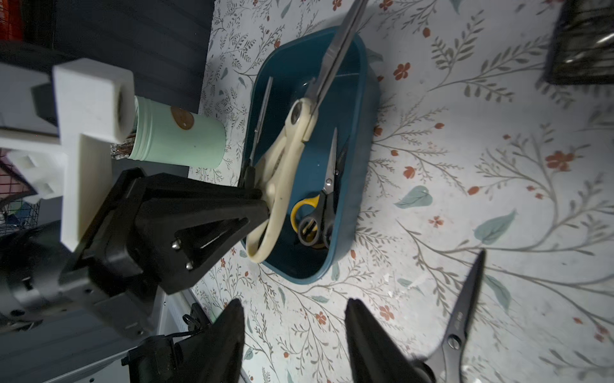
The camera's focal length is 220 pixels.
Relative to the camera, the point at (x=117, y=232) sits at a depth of 11.3 centimetres.
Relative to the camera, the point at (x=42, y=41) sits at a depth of 30.4 centimetres.
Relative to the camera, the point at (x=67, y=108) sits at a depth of 8.9 centimetres.
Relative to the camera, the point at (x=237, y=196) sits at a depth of 15.9 centimetres.
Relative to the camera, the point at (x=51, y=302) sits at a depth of 12.0 centimetres.
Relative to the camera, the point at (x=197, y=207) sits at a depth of 13.7 centimetres.
